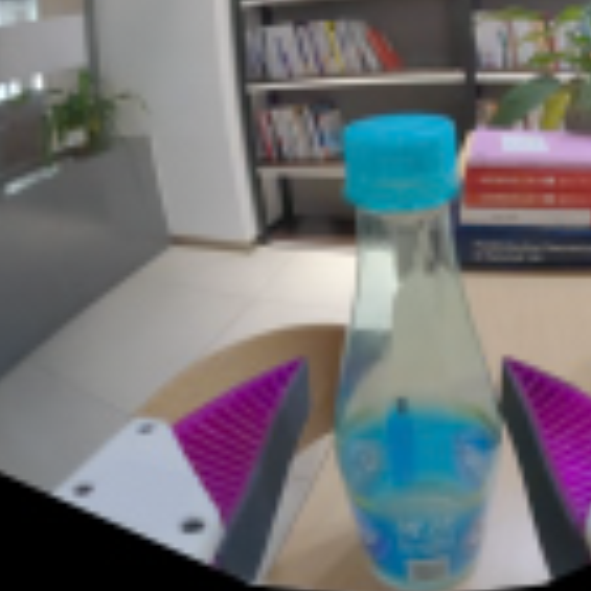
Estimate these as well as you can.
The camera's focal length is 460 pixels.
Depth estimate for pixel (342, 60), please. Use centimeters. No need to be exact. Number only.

185

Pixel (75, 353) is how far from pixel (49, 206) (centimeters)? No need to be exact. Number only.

65

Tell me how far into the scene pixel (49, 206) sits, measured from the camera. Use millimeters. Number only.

1838

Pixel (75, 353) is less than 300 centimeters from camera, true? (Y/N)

Y.

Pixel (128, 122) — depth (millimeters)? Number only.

2371

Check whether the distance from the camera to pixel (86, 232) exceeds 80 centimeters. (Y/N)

Y.

